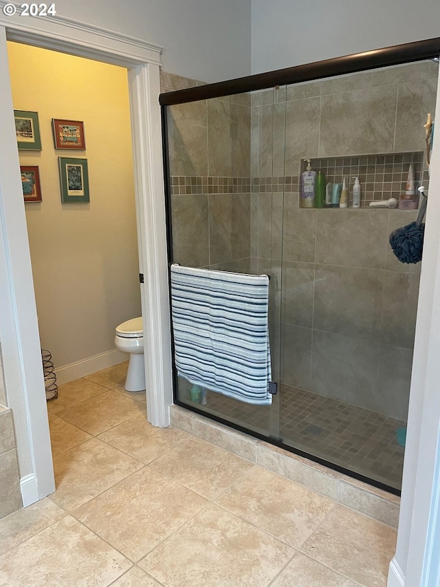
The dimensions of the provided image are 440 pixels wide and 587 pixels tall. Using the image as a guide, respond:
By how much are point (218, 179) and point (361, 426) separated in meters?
1.62

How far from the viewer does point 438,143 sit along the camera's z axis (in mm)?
1271

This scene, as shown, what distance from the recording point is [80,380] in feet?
11.4

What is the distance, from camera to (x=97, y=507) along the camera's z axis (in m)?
2.08

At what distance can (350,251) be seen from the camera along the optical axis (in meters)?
2.51

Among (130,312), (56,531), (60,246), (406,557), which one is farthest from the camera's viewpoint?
(130,312)

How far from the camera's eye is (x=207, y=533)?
1.91 m

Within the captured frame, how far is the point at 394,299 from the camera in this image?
229 cm

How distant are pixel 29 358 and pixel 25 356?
0.08ft

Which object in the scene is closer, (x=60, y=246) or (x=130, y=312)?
(x=60, y=246)

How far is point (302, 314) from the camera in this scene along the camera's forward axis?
2543mm

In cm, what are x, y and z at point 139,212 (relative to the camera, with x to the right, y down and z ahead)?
(-46, -46, 253)

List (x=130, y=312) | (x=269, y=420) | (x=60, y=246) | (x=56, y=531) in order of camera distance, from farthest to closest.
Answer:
(x=130, y=312), (x=60, y=246), (x=269, y=420), (x=56, y=531)

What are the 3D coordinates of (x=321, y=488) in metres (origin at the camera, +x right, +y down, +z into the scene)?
(0.49, 0.95, 2.13)

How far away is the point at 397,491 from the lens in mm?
1932

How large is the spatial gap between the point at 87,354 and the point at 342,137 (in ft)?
8.21

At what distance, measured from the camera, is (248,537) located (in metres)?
1.88

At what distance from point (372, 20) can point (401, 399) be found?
6.76 ft

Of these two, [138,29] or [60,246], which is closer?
[138,29]

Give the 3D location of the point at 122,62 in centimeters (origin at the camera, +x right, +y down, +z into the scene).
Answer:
(-50, -119, 227)

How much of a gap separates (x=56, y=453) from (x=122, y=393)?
0.79m

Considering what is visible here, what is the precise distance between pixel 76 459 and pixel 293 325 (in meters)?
1.43
